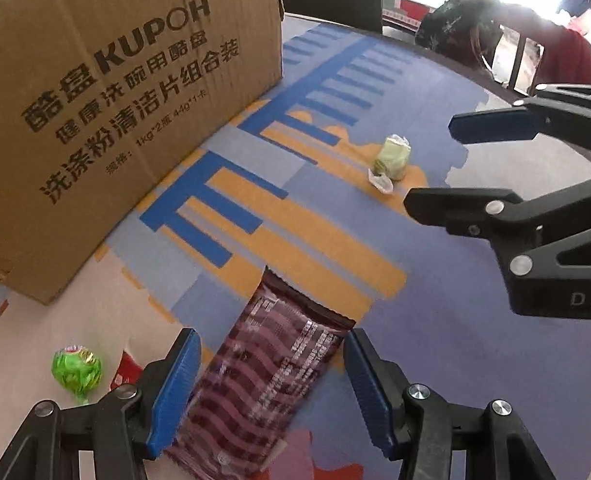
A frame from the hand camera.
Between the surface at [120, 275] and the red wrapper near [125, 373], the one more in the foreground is the red wrapper near [125, 373].
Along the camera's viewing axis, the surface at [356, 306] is 0.130 metres out.
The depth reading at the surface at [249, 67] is 0.168 metres.
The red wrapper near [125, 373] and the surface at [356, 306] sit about 0.106 metres from each other.
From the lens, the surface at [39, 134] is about 0.082 metres away.
